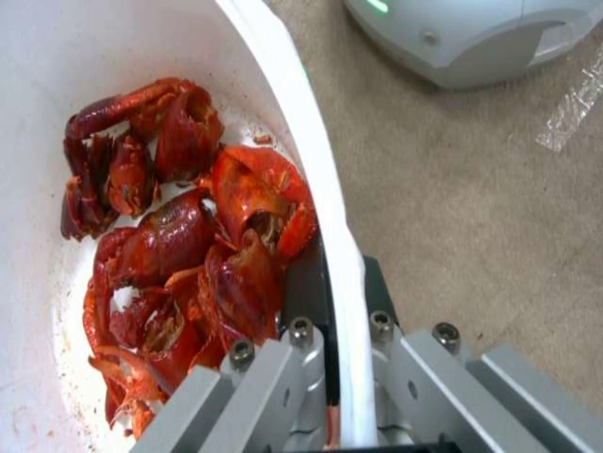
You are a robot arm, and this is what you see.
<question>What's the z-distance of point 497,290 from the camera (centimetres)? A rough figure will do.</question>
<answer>61</answer>
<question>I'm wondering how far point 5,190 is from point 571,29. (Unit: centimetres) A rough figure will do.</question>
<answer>67</answer>
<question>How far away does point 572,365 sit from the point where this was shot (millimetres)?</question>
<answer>576</answer>
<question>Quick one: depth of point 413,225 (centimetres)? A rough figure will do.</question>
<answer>66</answer>
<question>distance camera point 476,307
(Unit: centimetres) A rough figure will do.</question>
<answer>62</answer>
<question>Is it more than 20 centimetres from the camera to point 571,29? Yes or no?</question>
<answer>Yes.</answer>
